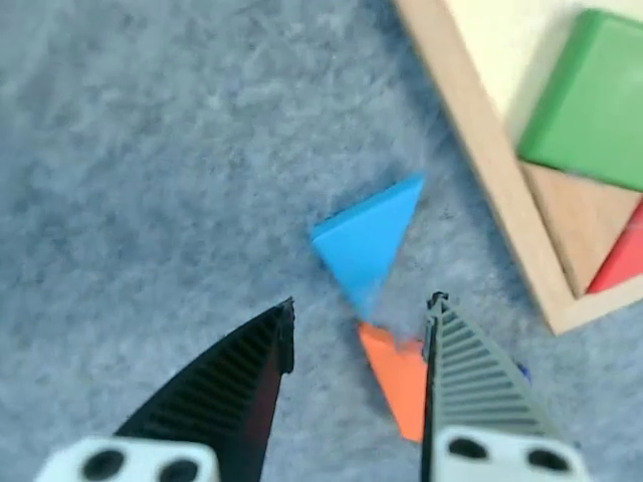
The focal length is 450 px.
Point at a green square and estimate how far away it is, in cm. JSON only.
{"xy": [584, 131], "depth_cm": 10.9}
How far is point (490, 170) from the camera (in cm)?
11.4
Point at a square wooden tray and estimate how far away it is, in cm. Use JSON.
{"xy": [523, 218], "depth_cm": 12.0}
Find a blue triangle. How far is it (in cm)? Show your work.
Position in the image: (358, 241)
Edge pixels: (328, 220), (397, 249)
Size in pixels = √((397 − 328)² + (249 − 220)²) = 75 px
True size ≈ 2.0 cm
Distance from the camera = focal length × true size / size in pixels = 450 × 2.0 / 75 = 12.0 cm
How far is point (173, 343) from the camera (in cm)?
14.8
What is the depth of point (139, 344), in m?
0.148
